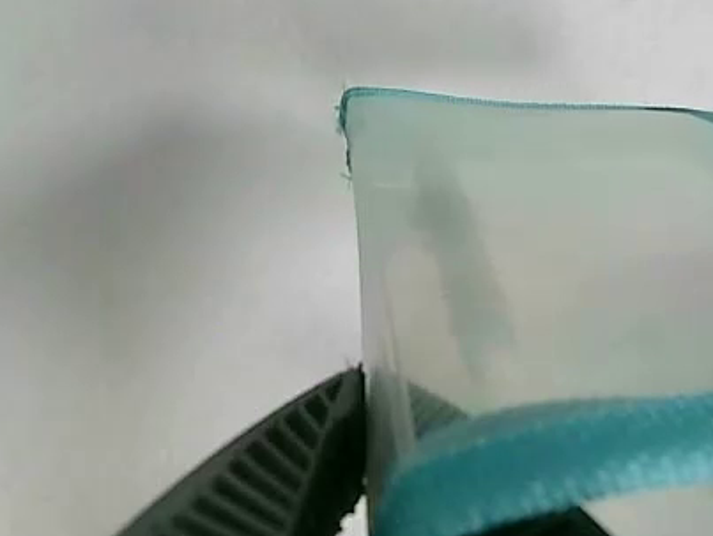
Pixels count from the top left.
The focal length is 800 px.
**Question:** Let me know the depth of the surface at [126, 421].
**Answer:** 0.324 m

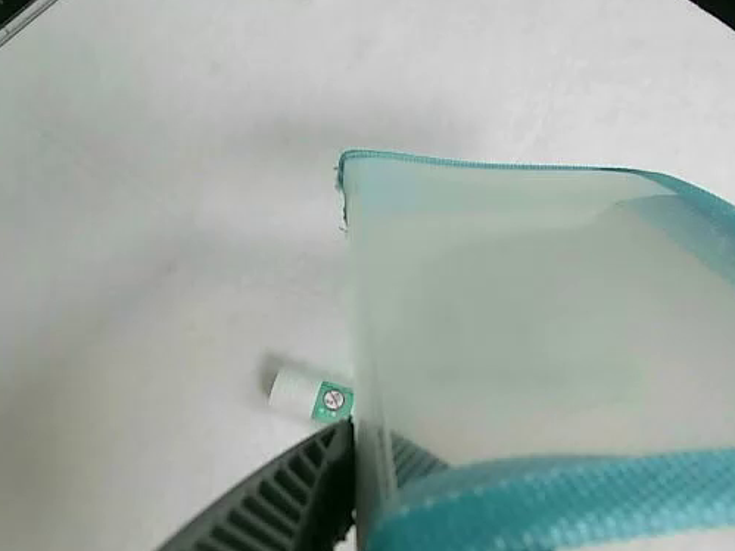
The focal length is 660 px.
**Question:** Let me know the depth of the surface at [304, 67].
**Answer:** 0.391 m

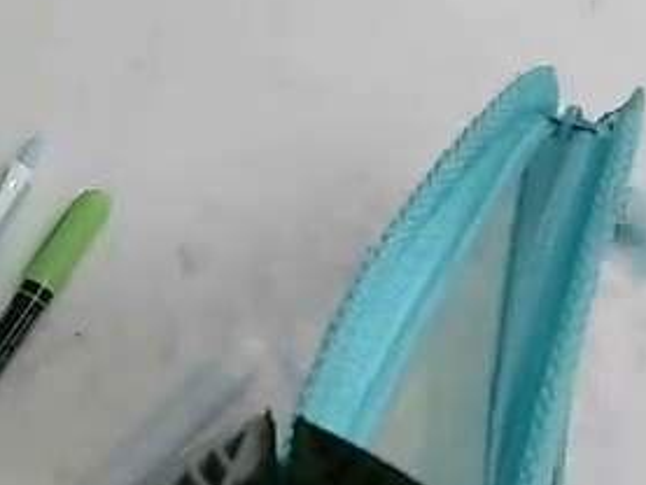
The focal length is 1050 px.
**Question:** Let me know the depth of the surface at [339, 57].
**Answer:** 0.413 m

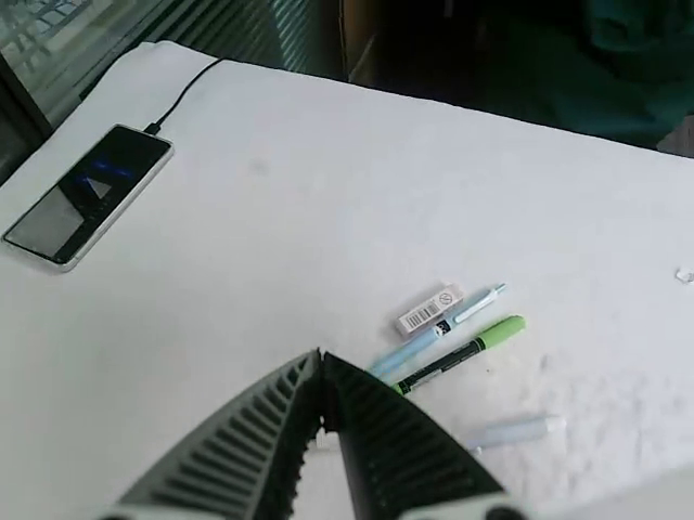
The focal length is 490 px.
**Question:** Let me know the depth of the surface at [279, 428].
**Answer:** 0.100 m

